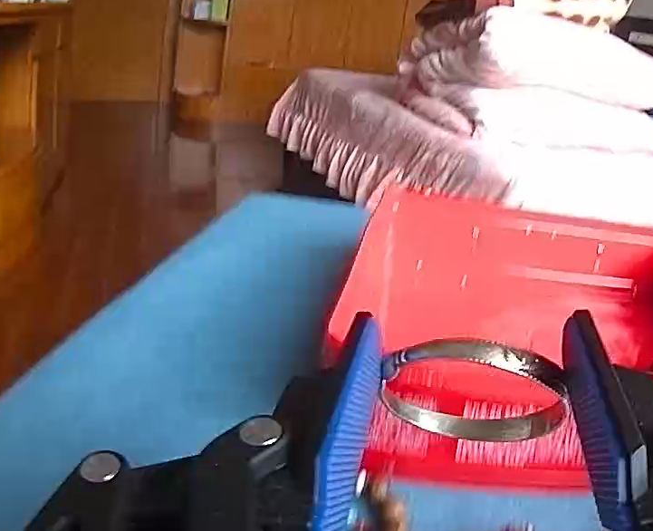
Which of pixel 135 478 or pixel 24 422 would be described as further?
pixel 24 422

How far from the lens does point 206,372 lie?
30.0cm

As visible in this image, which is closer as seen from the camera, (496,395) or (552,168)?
(496,395)

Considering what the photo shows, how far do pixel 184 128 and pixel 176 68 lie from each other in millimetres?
458

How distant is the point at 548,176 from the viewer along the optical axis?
1.036m

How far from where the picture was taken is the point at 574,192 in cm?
103.3

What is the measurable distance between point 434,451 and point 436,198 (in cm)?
22.9

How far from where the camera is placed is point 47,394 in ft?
0.857

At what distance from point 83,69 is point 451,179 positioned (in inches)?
127.26

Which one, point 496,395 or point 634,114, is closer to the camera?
point 496,395

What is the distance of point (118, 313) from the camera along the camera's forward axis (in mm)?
344

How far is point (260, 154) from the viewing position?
296.8 cm

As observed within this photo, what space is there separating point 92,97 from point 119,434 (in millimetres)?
3831

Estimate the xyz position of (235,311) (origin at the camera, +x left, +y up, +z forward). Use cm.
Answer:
(6.0, -3.0, 36.2)

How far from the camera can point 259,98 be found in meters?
3.401

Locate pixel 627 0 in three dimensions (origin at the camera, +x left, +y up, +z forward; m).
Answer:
(-0.789, 0.713, 1.218)

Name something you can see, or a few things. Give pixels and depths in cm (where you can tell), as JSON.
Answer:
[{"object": "open red tin", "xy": [562, 279], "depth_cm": 41.2}, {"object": "wide silver bangle", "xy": [472, 424]}]

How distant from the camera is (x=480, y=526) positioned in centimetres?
21.2
